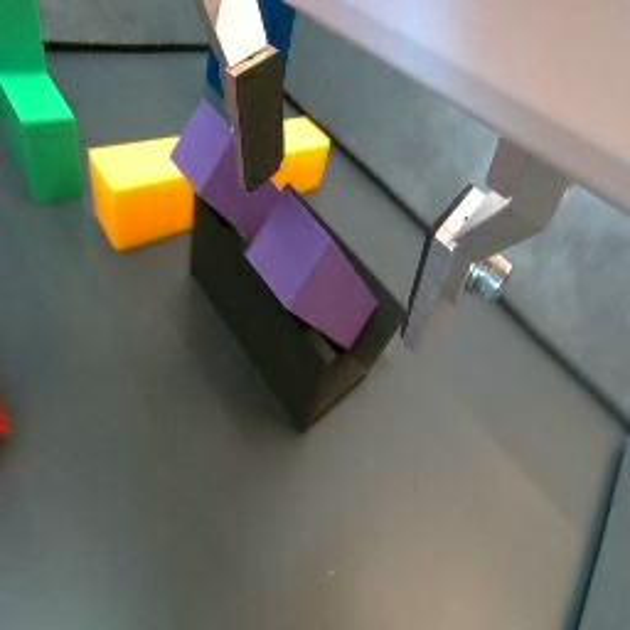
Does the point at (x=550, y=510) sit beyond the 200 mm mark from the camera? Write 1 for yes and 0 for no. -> 1
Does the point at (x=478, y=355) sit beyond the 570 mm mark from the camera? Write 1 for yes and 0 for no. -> 0
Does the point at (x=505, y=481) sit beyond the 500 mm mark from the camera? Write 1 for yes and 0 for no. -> 0
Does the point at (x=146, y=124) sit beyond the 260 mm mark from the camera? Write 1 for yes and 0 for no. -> 1
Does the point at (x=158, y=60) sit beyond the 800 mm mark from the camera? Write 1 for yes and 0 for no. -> 0
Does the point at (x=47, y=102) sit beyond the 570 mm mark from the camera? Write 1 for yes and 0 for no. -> 0
